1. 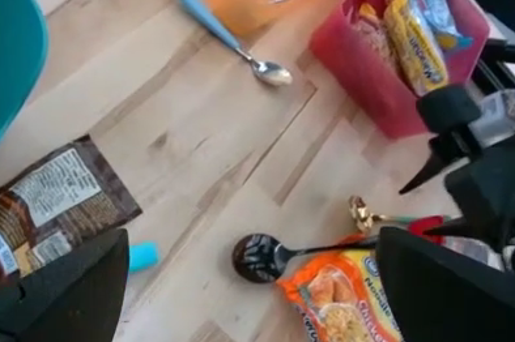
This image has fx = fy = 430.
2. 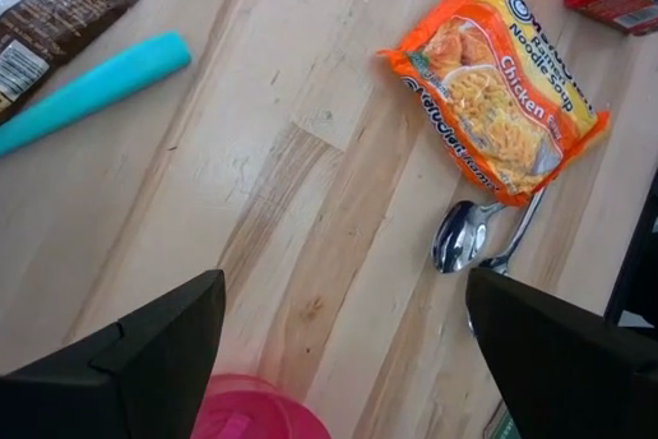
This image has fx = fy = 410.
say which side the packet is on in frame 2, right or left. right
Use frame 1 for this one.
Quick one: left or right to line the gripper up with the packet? left
